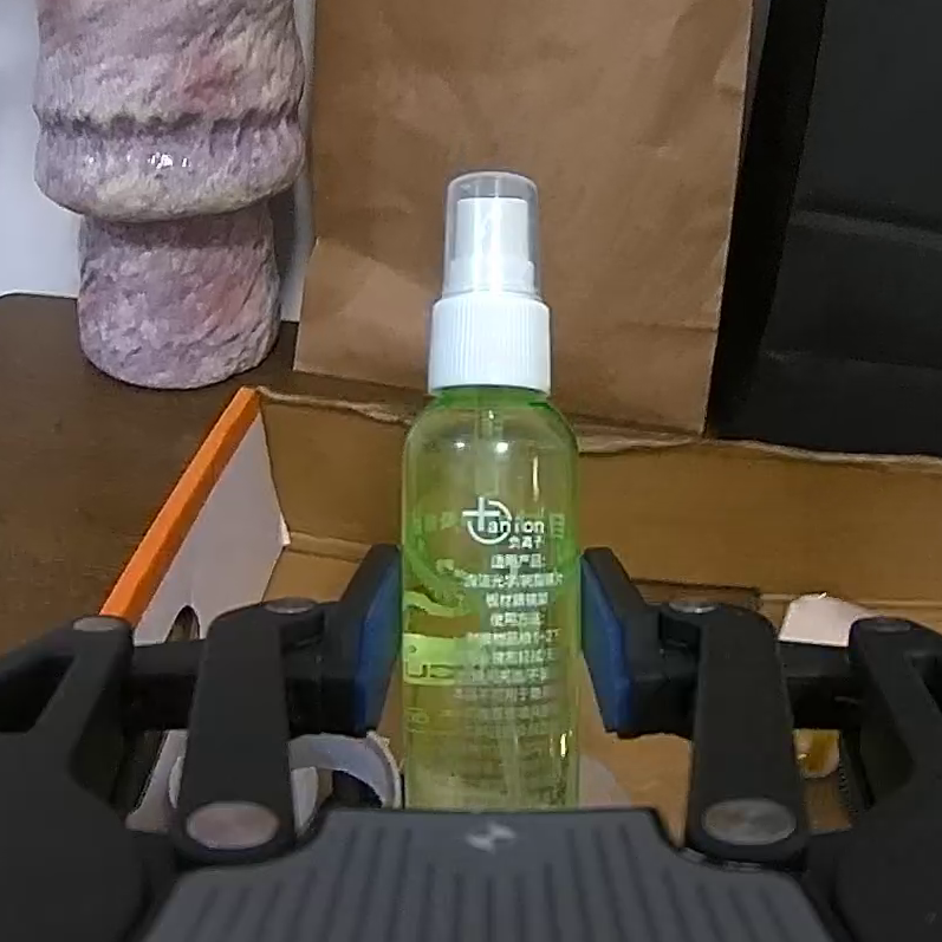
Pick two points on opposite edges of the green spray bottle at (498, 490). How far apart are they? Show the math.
Physical size: about 2.8 cm
Opposite edges: (403, 491), (575, 490)
Apparent size = sqrt((575 - 403)^2 + (491 - 490)^2) = 172 px
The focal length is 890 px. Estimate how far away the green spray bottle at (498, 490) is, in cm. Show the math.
Distance from the camera = focal length * physical size / apparent size = 890 * 2.8 / 172 = 14.5 cm
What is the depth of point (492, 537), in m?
0.13
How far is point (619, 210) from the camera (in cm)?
39.2
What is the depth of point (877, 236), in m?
0.35
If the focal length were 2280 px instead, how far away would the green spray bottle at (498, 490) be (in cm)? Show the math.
Distance from the camera = focal length * physical size / apparent size = 2280 * 2.8 / 172 = 37.1 cm
